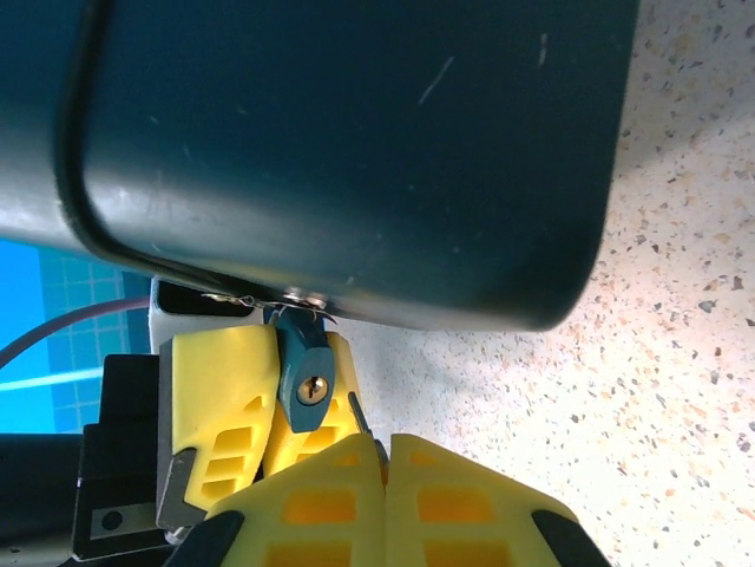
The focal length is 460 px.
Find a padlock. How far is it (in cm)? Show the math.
Pixel: (303, 354)
Endpoints: (281, 371), (335, 369)
Size in the image = √((335 − 281)² + (371 − 369)²) = 54 px
Physical size ≈ 1.4 cm
Depth = focal length × physical size / size in the image = 460 × 1.4 / 54 = 11.9 cm
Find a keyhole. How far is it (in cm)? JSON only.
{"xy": [310, 389], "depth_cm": 12.4}
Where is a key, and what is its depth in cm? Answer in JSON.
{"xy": [361, 416], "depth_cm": 14.2}
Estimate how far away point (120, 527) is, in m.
0.157
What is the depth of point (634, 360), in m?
0.142
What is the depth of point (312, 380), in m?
0.124
